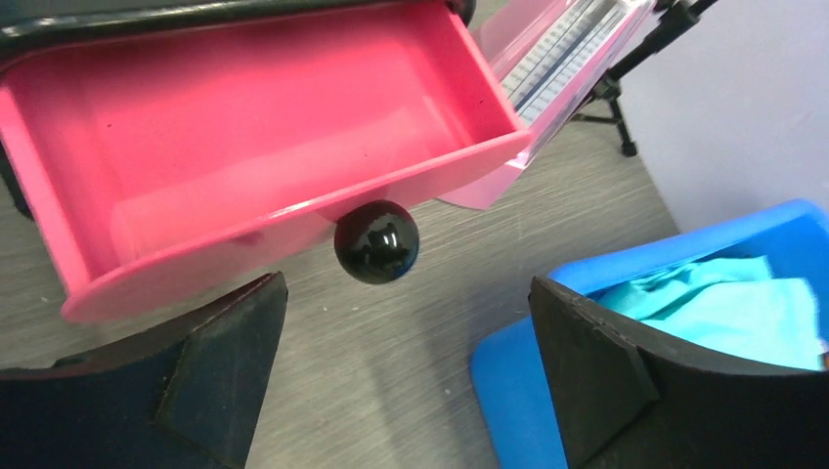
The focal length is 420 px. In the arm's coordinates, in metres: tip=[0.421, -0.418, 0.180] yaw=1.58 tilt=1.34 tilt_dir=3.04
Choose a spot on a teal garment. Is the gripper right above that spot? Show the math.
Teal garment: pixel (715, 302)
Spot straight below the gripper: (308, 355)
Error right in the image ≈ 0.302 m
Error up in the image ≈ 0.049 m
Image right, in the arm's axes = (cos(yaw), sin(yaw)) = (cos(1.58), sin(1.58)) = (-0.009, 1.000)
Image up, in the arm's axes = (-sin(yaw), cos(yaw)) = (-1.000, -0.009)
Move = error right * image right + error up * image up = 0.302 * (-0.009, 1.000) + 0.049 * (-1.000, -0.009) = (-0.052, 0.302) m
Target = tip + move = (0.421, -0.418) + (-0.052, 0.302) = (0.369, -0.116) m
Distance to move = sqrt((-0.052)^2 + 0.302^2) = 0.306 m
Lined up (within 0.02 m)? 0.306 >= 0.02, so no
